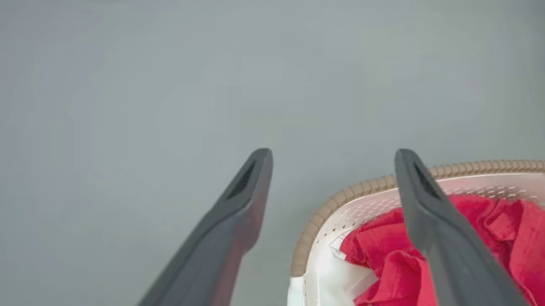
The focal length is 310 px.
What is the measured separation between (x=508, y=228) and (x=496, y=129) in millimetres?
207

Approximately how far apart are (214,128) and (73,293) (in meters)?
0.212

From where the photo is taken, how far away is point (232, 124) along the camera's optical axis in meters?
0.385

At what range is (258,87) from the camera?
15.78 inches

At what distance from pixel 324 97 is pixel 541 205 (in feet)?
0.859

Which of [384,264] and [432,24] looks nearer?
[384,264]

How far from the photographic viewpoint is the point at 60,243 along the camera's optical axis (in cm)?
34.1

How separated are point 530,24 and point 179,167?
1.954 ft

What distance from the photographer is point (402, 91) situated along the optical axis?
1.330ft

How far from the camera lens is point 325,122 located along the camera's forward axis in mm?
388

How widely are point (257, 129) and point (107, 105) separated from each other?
17.4cm

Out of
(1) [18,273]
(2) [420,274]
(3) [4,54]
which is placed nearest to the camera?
(2) [420,274]

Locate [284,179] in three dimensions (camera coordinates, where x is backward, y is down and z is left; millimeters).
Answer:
(-365, 30, -14)

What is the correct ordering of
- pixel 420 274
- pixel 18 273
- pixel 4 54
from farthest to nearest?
1. pixel 4 54
2. pixel 18 273
3. pixel 420 274

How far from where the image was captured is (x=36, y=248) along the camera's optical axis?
339 mm

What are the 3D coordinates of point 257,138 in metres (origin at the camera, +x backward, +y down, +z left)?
(-0.380, -0.018, 0.017)

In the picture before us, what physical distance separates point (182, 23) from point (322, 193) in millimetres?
288

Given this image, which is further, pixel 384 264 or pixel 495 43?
pixel 495 43

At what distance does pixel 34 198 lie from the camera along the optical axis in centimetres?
35.4

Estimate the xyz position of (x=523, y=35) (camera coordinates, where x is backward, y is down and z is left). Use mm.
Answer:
(-447, -197, -412)

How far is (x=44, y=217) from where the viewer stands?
0.348 metres

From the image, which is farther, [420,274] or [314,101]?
[314,101]

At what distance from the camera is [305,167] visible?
369mm
